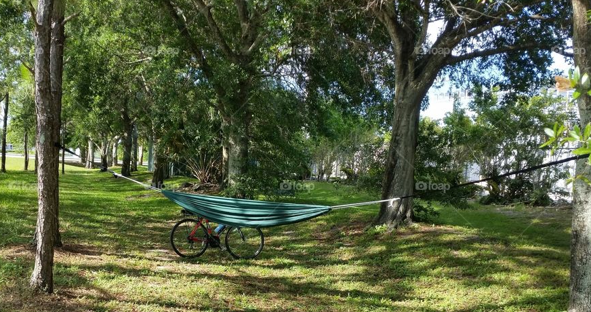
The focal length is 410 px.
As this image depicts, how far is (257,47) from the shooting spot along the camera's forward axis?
7.70 m

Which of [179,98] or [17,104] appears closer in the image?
[179,98]

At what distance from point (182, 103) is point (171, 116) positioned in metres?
1.32

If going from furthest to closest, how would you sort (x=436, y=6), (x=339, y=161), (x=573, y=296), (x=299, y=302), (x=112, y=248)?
(x=339, y=161), (x=436, y=6), (x=112, y=248), (x=299, y=302), (x=573, y=296)

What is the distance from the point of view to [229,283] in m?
4.15

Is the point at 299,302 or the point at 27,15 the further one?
the point at 27,15

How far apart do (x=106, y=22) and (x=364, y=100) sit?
5647mm

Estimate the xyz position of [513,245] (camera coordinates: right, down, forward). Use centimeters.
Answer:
(286, 117, 552)

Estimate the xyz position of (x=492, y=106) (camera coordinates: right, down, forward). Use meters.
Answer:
(5.94, -1.51, 12.66)

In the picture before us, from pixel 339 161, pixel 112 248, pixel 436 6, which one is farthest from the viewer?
pixel 339 161

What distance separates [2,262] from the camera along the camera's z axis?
3.95 m

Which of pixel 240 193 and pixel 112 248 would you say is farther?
pixel 240 193

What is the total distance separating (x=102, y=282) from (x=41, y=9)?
7.91 feet

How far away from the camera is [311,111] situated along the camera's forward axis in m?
9.39

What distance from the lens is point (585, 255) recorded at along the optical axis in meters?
2.90

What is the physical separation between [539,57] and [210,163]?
34.9 feet

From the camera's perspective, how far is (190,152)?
12733 mm

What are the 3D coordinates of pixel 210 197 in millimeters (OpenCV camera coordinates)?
(-893, 437, 4313)

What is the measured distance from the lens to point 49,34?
10.9 feet

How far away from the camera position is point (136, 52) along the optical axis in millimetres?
9829

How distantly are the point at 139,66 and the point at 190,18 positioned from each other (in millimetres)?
1728

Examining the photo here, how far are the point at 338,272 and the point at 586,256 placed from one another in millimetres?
2552

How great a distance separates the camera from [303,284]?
435 centimetres
